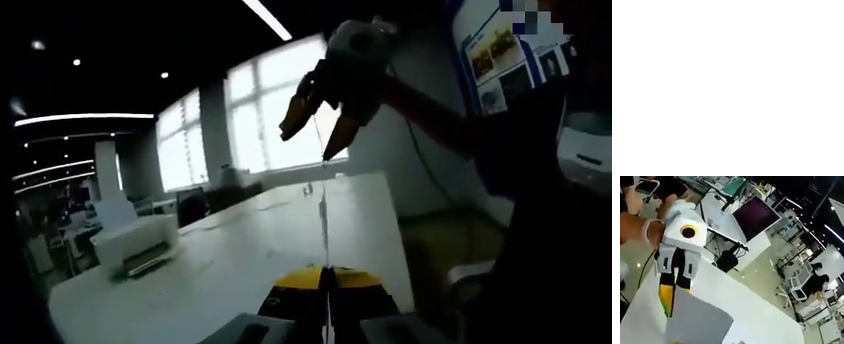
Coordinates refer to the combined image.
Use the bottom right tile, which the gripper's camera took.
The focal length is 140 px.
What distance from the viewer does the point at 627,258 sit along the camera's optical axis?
1.181 m

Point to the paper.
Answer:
[696, 319]

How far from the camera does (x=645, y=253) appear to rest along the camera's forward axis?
1378 mm

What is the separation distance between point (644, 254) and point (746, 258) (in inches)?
60.04

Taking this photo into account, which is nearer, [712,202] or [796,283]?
[712,202]

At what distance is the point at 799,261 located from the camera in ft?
13.678

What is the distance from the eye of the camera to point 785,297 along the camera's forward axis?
11.461 feet

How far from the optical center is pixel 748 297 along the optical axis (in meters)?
0.735

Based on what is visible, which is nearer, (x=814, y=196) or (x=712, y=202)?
(x=814, y=196)

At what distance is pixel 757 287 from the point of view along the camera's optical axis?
277.2 cm

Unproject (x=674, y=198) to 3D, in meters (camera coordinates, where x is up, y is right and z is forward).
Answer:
(0.749, -0.643, 1.498)

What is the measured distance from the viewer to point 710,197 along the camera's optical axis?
5.822 ft

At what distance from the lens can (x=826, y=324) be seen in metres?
4.200

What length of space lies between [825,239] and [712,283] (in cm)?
549.7

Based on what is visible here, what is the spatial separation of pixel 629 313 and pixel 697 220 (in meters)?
0.298

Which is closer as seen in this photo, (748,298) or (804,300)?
(748,298)

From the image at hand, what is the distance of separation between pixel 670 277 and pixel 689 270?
0.144ft

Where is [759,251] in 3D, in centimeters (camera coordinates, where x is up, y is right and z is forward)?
(14.4, 43.9, 223.9)
